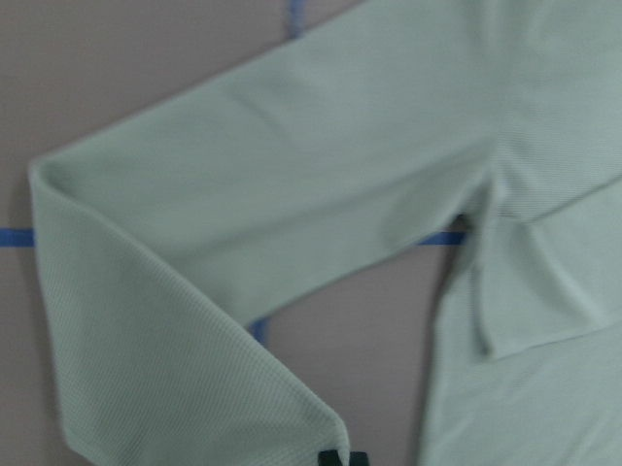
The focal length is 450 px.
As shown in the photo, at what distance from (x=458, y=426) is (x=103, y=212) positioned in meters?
0.310

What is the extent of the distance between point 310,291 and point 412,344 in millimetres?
96

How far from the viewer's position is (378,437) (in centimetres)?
33.5

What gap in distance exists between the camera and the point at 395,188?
12.10 inches

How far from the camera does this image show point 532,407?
398mm

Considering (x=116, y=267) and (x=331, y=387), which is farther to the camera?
(x=331, y=387)

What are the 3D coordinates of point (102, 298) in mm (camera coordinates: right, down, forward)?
(-106, 32, 230)

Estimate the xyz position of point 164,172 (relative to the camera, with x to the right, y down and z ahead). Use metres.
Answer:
(-0.080, -0.035, 0.247)

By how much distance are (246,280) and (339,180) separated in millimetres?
87

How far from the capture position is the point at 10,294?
0.228m

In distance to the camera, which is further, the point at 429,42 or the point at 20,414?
the point at 429,42

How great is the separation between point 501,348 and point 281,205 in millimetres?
226

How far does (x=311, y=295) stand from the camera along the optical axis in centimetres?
29.6

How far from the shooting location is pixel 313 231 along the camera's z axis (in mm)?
288

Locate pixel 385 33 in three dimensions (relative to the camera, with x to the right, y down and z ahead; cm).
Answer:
(4.7, -12.9, 28.7)

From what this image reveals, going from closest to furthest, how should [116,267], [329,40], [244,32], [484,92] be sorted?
[116,267] → [244,32] → [329,40] → [484,92]

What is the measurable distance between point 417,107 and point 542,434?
0.320 m

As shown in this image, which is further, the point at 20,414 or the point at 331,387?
the point at 331,387

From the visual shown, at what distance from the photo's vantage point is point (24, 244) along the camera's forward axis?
0.227m

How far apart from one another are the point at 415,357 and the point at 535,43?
25.2cm

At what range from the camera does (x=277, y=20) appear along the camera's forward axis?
0.259 m

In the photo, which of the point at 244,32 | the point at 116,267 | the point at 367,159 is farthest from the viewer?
the point at 367,159

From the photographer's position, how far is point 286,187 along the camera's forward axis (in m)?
0.277
